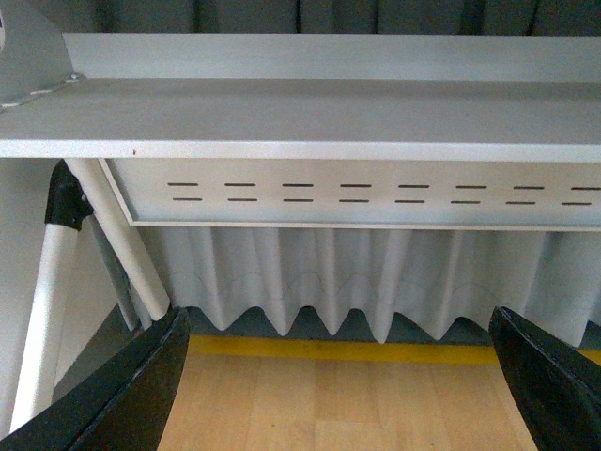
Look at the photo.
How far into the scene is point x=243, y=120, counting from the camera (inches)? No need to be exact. 16 in
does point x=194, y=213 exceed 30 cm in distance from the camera yes
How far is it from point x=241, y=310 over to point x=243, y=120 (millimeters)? 498 mm
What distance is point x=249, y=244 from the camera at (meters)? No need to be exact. 0.74 m
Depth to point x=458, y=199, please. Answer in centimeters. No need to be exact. 56 cm
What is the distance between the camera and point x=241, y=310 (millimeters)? 804 mm
